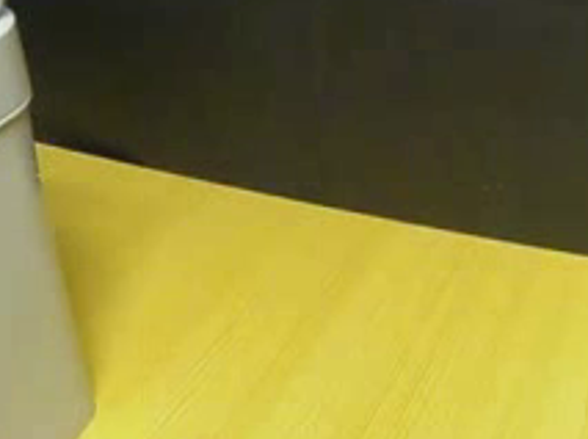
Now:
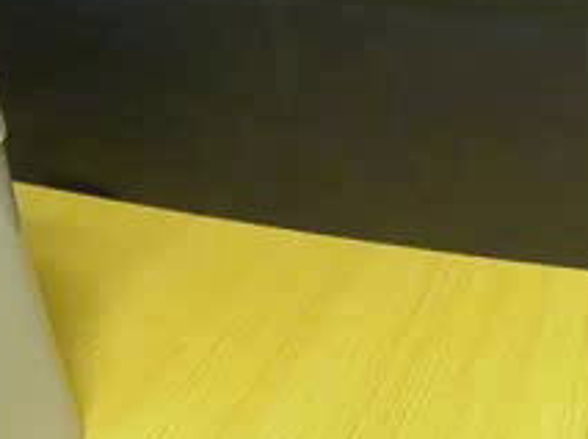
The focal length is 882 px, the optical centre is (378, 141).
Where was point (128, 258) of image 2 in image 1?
[149, 224]
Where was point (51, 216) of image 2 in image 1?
[71, 179]
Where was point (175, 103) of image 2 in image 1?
[204, 71]
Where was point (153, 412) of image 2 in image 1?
[166, 390]
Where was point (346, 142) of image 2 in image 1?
[379, 119]
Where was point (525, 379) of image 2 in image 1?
[549, 371]
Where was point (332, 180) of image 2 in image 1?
[361, 157]
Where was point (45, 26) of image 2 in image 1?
out of view
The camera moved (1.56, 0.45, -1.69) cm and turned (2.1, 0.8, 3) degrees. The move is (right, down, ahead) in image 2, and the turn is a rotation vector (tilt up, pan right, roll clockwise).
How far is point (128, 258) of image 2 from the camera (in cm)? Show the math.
Same point in image 1: (149, 224)
Lens distortion: too large to triangulate
Estimated depth: about 75.4 cm
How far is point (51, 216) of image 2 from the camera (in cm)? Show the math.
Same point in image 1: (71, 179)
Lens distortion: too large to triangulate
Estimated depth: about 82.5 cm
